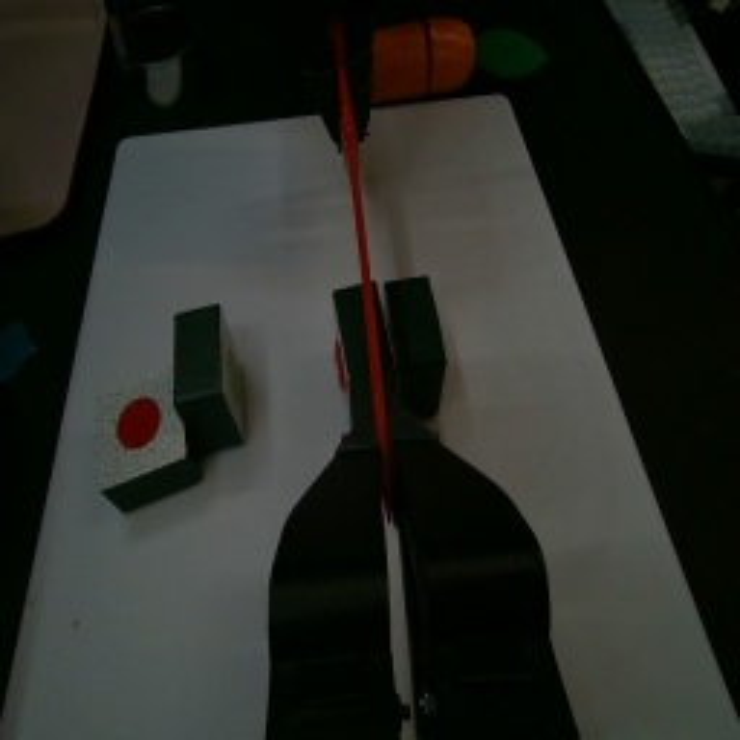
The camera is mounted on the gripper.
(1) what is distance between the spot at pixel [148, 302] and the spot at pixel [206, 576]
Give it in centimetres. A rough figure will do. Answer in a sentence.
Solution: A straight line from the spot at pixel [148, 302] to the spot at pixel [206, 576] would be 11 centimetres long.
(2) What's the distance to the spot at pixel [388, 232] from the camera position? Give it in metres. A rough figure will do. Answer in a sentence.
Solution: The range from the camera to the spot at pixel [388, 232] is 0.24 metres.
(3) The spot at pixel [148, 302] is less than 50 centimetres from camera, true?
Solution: Yep
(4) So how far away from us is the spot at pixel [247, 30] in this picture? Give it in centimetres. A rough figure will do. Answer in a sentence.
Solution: From where the picture was taken, the spot at pixel [247, 30] is about 32 centimetres away.
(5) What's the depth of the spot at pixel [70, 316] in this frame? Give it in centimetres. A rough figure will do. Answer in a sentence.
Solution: The range from the camera to the spot at pixel [70, 316] is 22 centimetres.
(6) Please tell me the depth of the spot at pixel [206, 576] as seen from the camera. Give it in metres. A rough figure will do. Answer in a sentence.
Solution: In this image, the depth of the spot at pixel [206, 576] is roughly 0.17 metres.
